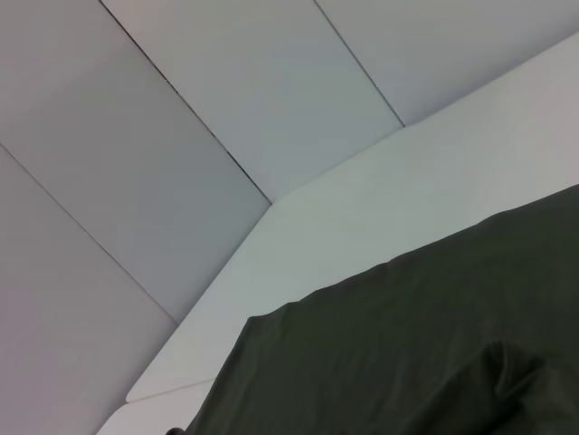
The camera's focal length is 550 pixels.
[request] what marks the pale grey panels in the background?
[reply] thin dark straight lines
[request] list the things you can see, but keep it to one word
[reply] fabric
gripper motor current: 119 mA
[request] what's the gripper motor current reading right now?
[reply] the gripper motor current is 119 mA.
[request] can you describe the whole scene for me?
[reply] a dark green piece of fabric lies on a plain white surface, with a bunched-up fold near the bottom right. behind it are pale grey panels with thin dark seams between them. the view is tilted.
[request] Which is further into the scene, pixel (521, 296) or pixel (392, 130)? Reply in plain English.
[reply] Out of pixel (521, 296) and pixel (392, 130), the one further from the camera is pixel (392, 130).
